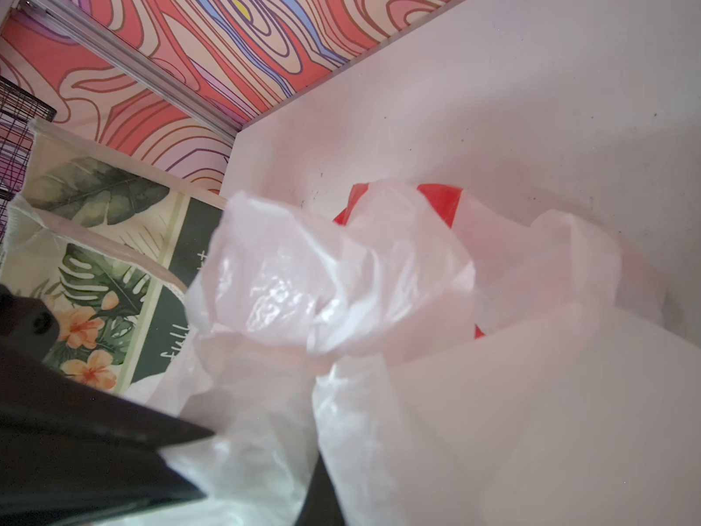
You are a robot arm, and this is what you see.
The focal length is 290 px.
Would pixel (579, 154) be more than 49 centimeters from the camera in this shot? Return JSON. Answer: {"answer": false}
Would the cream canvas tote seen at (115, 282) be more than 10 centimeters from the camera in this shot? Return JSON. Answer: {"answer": true}
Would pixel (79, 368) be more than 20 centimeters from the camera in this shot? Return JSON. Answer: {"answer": true}
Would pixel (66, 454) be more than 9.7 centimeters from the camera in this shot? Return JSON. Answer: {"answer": false}
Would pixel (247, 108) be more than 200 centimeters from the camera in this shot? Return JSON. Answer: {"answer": false}
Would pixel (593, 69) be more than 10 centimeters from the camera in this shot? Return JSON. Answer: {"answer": true}
